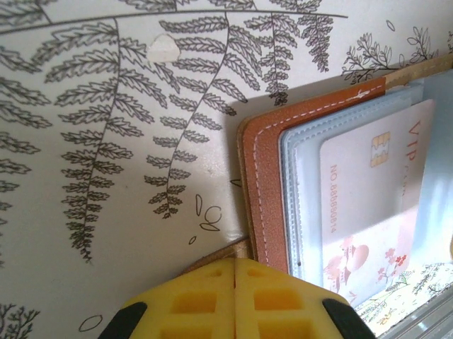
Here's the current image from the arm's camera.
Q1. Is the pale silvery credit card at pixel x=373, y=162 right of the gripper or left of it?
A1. right

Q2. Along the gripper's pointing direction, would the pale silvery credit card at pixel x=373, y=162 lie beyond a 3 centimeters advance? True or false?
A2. false

